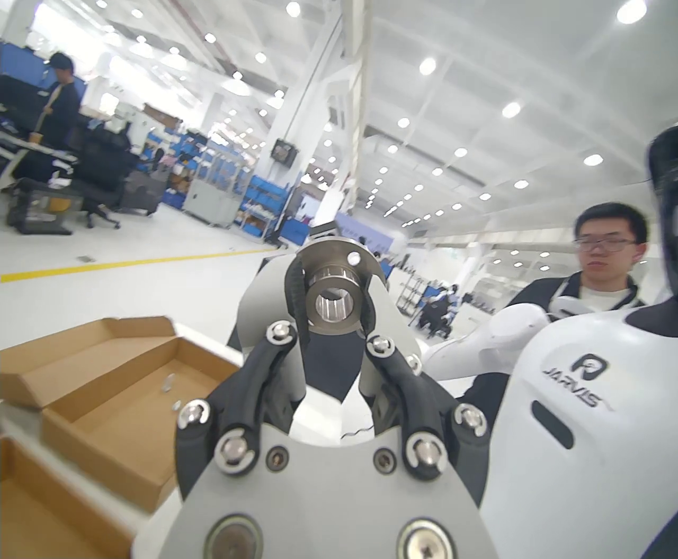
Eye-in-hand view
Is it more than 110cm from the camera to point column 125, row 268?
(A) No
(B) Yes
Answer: B
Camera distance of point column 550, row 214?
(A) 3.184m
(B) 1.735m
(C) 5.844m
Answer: C
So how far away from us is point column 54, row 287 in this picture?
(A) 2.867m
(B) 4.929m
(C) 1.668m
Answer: C
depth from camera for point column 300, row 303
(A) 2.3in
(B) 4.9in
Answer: B
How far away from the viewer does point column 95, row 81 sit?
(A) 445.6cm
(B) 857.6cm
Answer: A
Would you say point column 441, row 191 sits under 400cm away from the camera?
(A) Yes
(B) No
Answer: B
